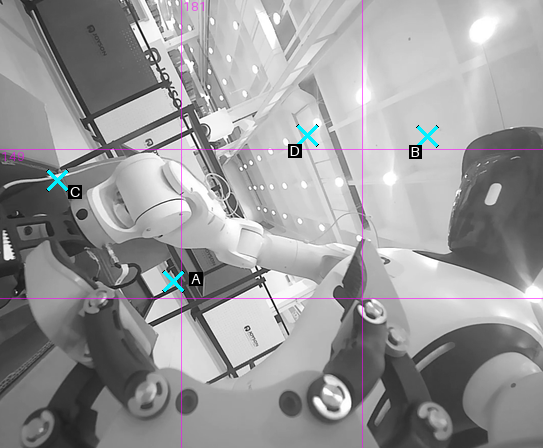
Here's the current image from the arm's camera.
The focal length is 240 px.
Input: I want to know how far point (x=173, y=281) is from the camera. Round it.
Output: 3.1 metres
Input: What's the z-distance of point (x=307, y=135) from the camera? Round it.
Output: 6.4 metres
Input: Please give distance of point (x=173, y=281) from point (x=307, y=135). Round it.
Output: 5.0 metres
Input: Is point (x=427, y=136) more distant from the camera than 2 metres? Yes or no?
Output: yes
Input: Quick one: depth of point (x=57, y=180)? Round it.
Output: 0.4 metres
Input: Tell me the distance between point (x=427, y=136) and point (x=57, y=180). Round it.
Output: 5.4 metres
